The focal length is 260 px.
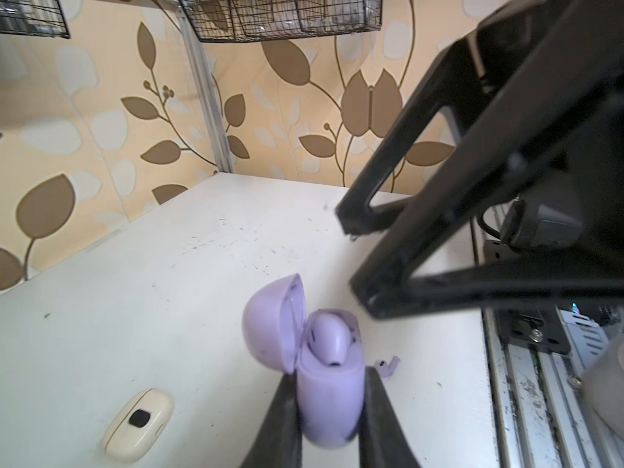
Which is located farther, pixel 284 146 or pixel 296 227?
pixel 284 146

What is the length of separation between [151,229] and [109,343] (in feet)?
0.921

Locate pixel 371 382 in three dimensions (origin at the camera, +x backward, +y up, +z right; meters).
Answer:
(-0.081, -0.044, 0.019)

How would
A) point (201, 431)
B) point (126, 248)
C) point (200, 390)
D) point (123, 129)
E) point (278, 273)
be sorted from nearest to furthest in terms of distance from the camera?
point (201, 431) < point (200, 390) < point (278, 273) < point (126, 248) < point (123, 129)

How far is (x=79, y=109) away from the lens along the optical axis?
535 mm

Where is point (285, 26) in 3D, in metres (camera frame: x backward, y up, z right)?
(-0.506, 0.373, -0.048)

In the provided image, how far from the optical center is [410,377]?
27.6 centimetres

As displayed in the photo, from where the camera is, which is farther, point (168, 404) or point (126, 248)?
point (126, 248)

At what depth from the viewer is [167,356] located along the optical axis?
330 millimetres

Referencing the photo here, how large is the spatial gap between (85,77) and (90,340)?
46.8 centimetres

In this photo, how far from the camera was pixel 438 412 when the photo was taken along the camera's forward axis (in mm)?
246

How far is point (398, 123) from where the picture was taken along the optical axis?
0.101 m

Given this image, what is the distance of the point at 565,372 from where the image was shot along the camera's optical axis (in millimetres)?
256

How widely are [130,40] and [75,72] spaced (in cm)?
13.9

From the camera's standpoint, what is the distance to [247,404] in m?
0.275

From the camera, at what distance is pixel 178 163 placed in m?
0.739

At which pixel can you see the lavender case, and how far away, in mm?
[330, 408], 69 mm

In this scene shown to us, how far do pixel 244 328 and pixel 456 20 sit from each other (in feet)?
2.103
